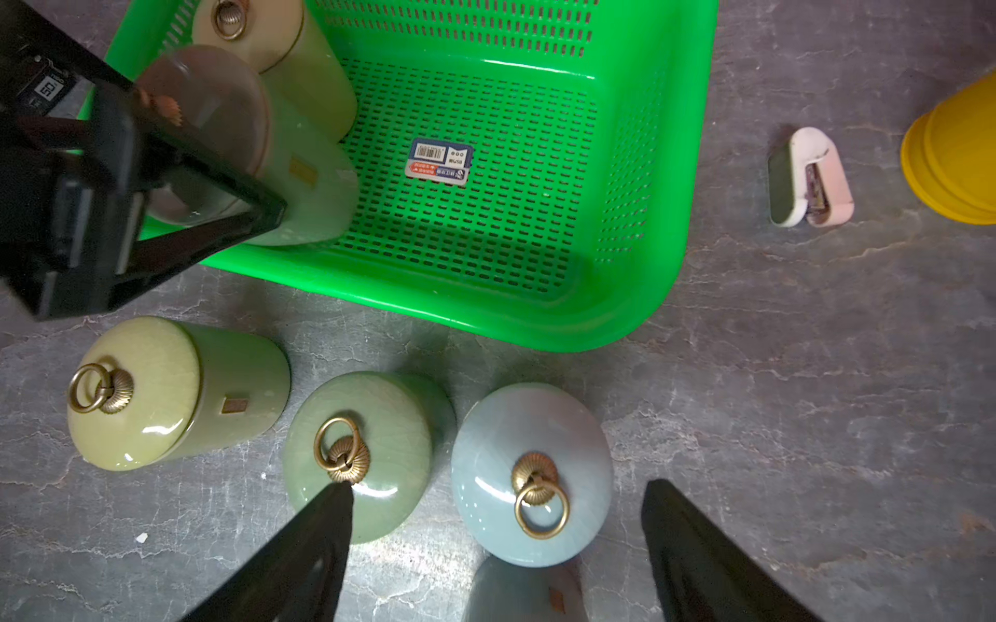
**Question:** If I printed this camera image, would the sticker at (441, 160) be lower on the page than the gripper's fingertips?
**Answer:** no

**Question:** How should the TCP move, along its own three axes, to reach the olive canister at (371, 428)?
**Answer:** 6.3 cm to the left, 4.4 cm down and 7.1 cm forward

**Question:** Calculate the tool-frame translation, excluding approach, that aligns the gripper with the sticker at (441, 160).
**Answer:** 4.7 cm to the left and 5.8 cm up

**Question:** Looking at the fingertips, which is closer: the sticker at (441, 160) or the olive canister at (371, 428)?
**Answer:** the olive canister

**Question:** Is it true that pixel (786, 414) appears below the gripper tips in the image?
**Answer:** no

